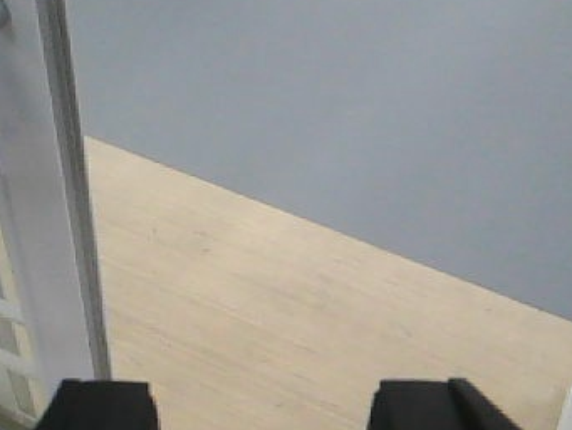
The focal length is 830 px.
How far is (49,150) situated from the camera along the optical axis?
612mm

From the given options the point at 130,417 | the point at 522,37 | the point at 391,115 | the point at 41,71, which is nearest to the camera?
the point at 130,417

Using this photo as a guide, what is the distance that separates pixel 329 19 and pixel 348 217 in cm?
62.9

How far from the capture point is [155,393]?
1.230 meters

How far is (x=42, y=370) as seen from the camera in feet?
2.862

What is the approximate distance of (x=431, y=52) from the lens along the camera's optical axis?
1.869 m

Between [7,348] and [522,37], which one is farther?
[522,37]

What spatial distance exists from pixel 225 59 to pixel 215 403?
860mm

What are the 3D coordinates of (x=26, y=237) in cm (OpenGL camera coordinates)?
(-22.4, -2.0, -71.7)

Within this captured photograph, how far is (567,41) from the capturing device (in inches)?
76.35

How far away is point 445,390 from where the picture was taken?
12.0 centimetres

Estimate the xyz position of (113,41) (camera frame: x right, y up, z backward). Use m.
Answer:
(-0.378, 0.381, -1.819)

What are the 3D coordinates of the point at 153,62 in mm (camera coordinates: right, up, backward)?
(-281, 323, -1765)

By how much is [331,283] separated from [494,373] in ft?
0.934

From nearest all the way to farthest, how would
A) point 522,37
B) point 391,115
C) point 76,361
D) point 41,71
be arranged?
point 41,71 < point 76,361 < point 391,115 < point 522,37

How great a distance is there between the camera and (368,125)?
5.501 ft

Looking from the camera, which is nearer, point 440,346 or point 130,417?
point 130,417

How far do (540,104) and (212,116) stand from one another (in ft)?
2.265

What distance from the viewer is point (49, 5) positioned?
1.698 ft

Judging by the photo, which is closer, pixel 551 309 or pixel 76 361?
pixel 76 361

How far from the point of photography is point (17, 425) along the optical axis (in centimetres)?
104.3

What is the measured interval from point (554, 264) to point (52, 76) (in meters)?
1.108

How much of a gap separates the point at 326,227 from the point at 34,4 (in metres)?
0.965
